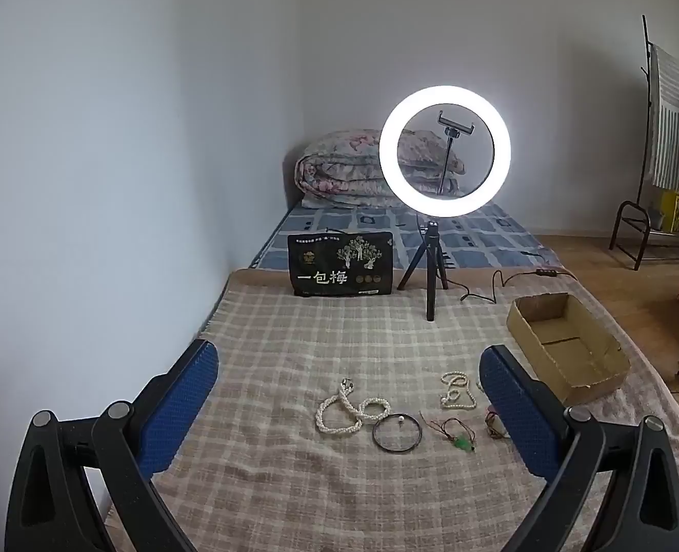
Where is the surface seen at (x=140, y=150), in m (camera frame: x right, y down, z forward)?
(-0.321, -0.194, 0.403)

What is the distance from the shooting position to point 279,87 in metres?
1.12

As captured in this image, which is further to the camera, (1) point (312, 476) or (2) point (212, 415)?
(2) point (212, 415)

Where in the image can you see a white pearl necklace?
(340, 413)

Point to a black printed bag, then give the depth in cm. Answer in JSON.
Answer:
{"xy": [340, 264], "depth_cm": 70.5}

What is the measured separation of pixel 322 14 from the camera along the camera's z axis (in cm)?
130.6

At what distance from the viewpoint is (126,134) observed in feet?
1.19

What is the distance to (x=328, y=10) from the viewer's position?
1293mm

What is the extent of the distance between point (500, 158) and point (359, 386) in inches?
19.06

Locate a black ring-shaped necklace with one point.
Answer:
(397, 435)

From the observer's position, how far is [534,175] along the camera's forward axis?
165.0cm

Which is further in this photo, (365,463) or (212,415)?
(212,415)

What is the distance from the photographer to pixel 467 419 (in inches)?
16.32

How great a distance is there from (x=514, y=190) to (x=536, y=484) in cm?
183.9

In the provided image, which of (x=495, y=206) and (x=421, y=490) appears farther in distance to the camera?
(x=495, y=206)

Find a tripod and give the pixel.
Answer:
[445, 151]

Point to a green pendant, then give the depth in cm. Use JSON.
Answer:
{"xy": [455, 436], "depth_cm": 39.2}

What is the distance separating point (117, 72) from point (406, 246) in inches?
35.83

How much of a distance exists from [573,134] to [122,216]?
2273 mm

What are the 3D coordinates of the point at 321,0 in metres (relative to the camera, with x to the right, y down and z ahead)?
(-0.109, -1.520, 1.258)

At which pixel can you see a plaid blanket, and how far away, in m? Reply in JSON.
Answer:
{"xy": [294, 470], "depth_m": 0.361}

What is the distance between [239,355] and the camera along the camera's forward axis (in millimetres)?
556

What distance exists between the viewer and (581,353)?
48.2 cm
